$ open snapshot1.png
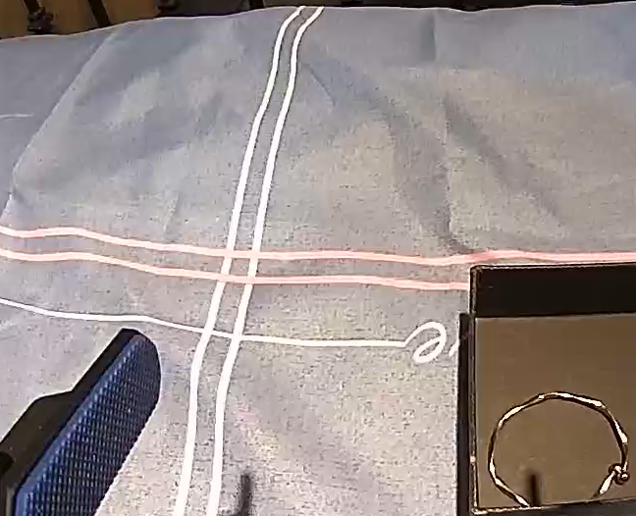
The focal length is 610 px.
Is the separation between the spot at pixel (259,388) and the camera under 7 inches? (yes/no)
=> No.
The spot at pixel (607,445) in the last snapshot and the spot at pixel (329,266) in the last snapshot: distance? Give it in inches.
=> 5.7
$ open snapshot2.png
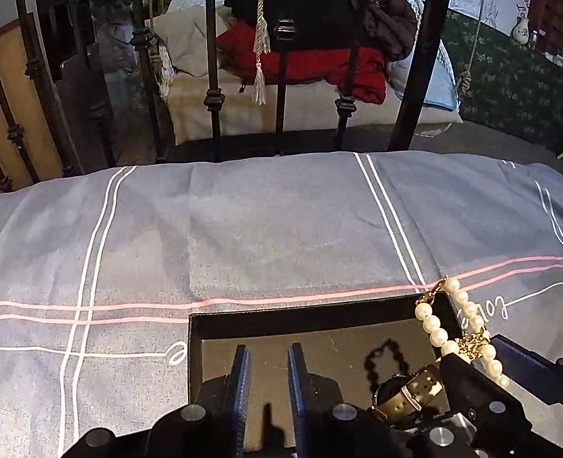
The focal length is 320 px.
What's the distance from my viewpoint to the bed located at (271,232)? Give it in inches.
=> 12.0
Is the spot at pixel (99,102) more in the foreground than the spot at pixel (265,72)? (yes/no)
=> Yes.
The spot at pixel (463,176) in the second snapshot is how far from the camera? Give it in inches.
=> 15.3
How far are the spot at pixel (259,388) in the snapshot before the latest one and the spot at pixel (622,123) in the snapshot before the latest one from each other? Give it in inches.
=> 9.2
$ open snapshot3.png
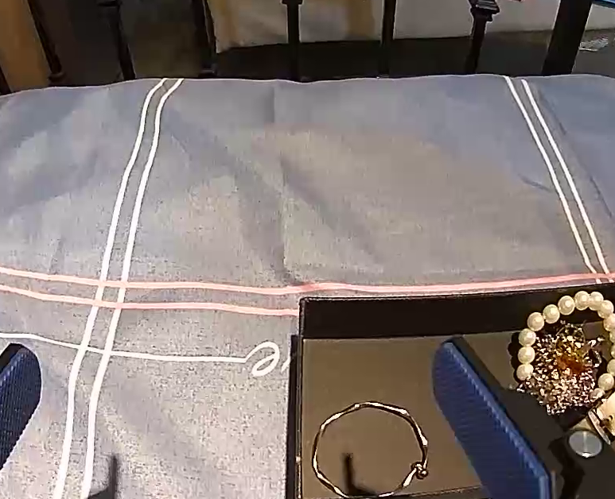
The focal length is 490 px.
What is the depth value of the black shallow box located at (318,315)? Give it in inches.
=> 9.3
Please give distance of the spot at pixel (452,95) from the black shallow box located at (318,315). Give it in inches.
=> 9.5
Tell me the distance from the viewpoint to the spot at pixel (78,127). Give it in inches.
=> 13.5
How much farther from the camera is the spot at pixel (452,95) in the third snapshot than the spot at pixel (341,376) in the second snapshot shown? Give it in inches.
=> 6.5
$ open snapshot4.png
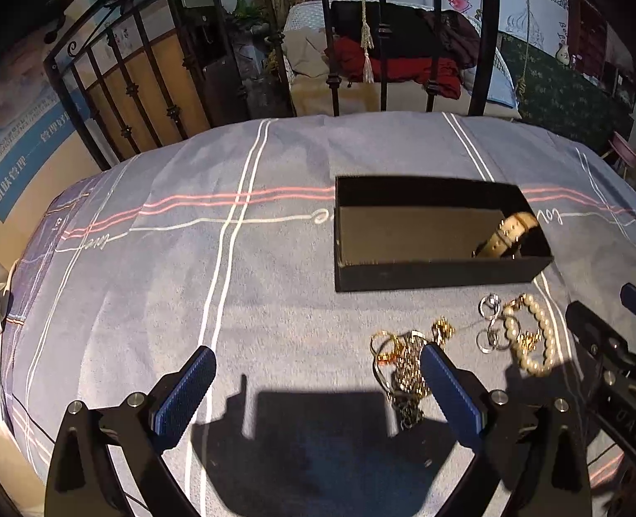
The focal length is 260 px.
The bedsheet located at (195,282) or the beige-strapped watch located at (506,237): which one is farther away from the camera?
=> bedsheet
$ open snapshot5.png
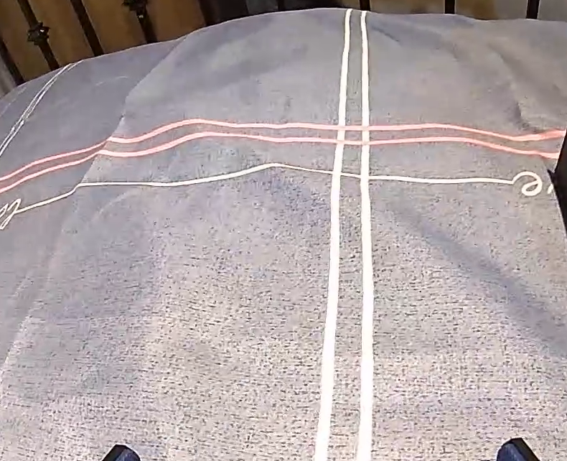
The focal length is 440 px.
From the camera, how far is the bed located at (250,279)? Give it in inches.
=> 6.9
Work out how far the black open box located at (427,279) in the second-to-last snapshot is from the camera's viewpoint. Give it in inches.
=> 7.2
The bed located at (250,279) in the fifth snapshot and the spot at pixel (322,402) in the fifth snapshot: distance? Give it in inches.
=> 2.4
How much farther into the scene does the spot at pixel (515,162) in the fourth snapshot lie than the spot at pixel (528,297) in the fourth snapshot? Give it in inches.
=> 3.9
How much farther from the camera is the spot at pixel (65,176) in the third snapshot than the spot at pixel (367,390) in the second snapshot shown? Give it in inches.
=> 4.1
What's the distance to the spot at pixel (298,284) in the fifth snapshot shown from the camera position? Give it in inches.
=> 6.8
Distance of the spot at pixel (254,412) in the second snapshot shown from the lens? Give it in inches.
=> 7.6
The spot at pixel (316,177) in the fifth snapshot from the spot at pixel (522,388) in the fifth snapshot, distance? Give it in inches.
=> 5.2
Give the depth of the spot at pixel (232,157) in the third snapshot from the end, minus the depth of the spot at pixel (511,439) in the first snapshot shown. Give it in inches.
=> 3.9
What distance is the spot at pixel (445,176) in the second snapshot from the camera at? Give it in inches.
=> 15.1
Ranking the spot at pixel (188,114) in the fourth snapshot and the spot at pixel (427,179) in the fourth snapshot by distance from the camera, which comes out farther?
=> spot at pixel (188,114) in the fourth snapshot
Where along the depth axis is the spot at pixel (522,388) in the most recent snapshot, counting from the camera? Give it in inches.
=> 5.0
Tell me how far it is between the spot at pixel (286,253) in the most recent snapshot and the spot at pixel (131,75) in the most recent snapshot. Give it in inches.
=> 9.8
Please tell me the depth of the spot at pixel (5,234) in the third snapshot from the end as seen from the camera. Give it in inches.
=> 10.9
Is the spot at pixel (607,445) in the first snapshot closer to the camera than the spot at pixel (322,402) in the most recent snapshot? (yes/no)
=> No.
